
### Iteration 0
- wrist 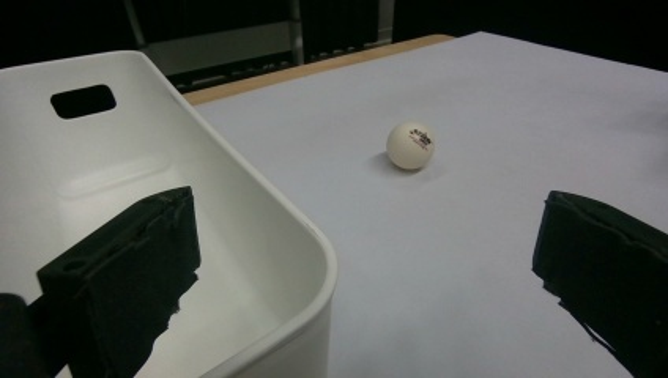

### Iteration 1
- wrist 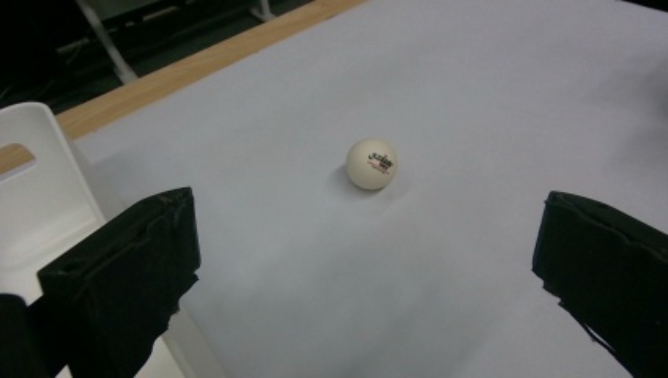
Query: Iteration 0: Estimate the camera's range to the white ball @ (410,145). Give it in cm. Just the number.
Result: 27
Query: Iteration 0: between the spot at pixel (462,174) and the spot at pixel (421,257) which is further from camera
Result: spot at pixel (462,174)

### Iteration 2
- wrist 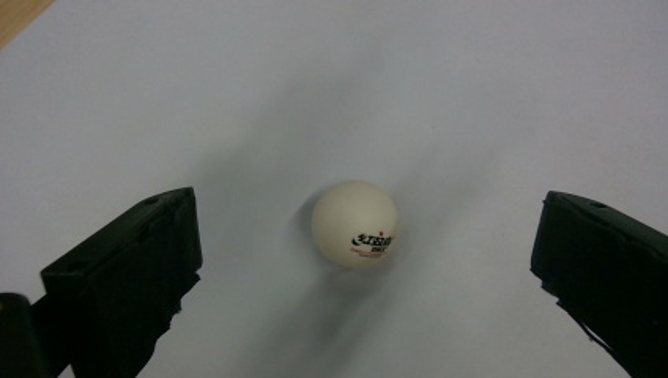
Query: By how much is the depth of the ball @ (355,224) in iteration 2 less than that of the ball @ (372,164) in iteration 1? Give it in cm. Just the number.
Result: 11

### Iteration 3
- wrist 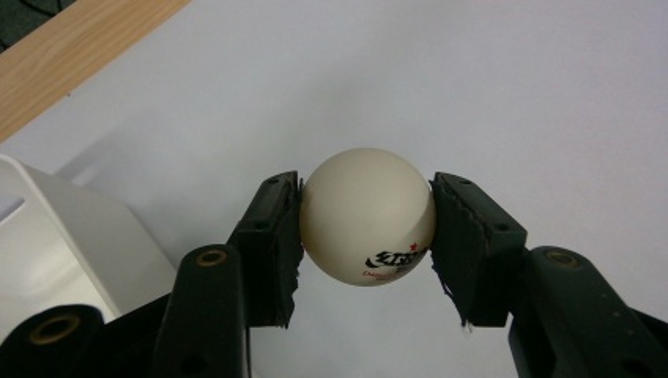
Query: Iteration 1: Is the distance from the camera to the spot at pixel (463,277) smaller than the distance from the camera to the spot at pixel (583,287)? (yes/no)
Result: No.
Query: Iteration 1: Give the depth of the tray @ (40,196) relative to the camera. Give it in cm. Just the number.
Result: 25
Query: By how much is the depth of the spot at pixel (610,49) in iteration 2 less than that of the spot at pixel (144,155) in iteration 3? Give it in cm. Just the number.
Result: 6
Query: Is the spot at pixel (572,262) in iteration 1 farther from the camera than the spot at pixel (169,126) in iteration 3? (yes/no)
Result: No.
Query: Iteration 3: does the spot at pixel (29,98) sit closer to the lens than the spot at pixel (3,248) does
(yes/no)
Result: No.
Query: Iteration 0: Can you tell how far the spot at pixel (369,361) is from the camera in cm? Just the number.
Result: 17
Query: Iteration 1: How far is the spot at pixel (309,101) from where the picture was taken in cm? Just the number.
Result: 35
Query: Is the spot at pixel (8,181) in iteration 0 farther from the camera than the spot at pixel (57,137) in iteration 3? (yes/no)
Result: No.
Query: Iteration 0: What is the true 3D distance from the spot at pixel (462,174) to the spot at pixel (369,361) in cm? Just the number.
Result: 18
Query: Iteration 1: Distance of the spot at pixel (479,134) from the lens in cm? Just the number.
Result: 31
